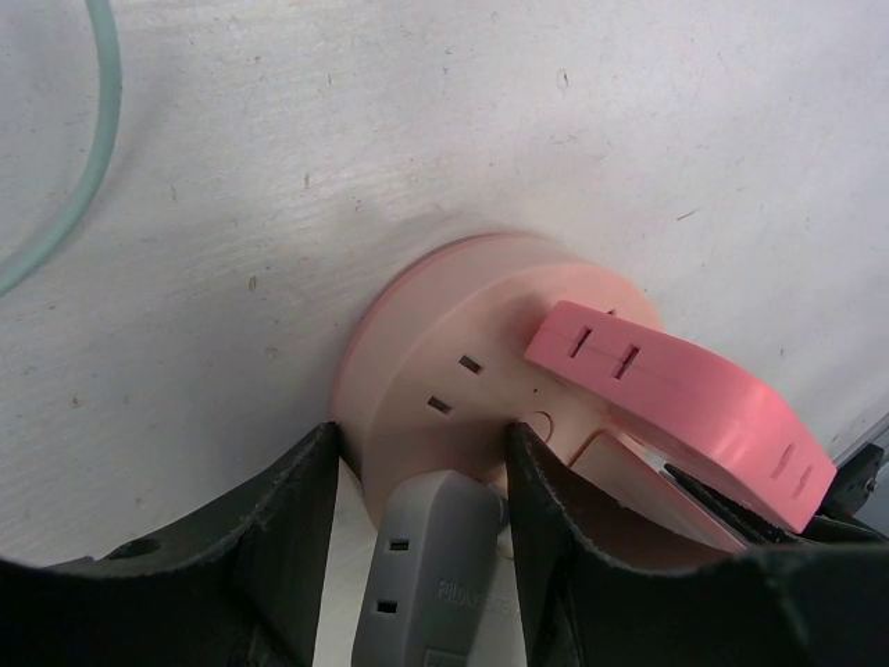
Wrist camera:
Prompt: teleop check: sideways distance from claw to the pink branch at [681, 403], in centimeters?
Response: Right: 4.9 cm.

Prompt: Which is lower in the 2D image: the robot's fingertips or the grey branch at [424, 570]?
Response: The grey branch at [424, 570].

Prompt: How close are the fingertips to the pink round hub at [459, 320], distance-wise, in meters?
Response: 0.038 m.

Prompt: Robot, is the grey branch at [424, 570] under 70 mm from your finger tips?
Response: Yes.

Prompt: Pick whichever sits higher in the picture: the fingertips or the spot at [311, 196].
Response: The spot at [311, 196].

